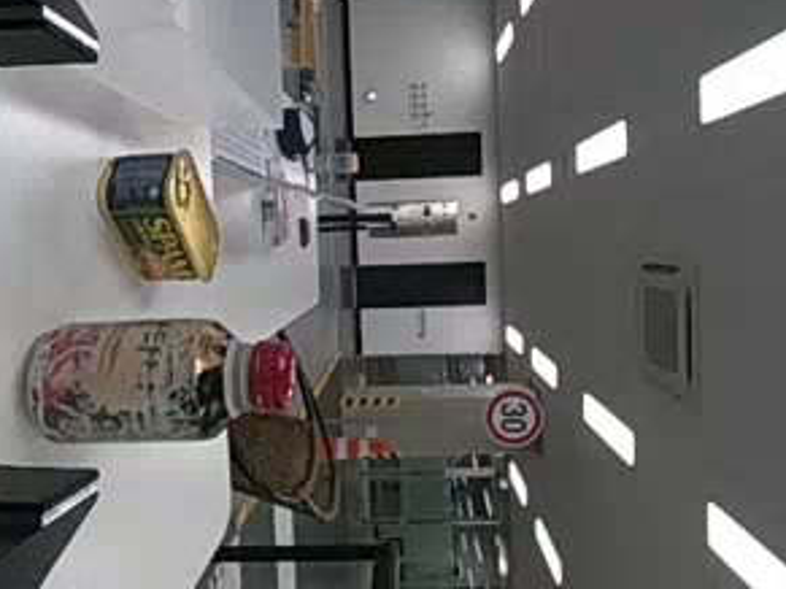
Query: Need to know how long the red cap is before moving on. Roughly is fine.
Result: I'd say 4 cm.
Query: Grasp planning: width of the red cap? Roughly is fine.
Result: roughly 2 cm
Query: From this vantage point, how far off is the red cap? Roughly is fine.
Result: Roughly 31 cm.
